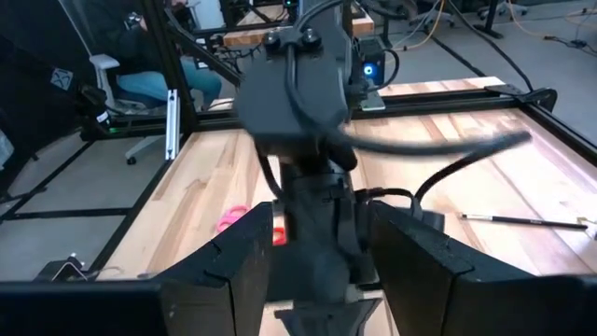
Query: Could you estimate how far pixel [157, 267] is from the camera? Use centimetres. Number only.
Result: 40.2
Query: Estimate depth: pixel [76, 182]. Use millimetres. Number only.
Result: 2165
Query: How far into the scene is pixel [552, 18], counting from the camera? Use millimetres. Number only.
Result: 3956
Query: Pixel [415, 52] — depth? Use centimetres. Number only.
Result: 356.1
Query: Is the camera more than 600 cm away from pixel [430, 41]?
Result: nope
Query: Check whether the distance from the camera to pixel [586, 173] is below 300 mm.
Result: nope
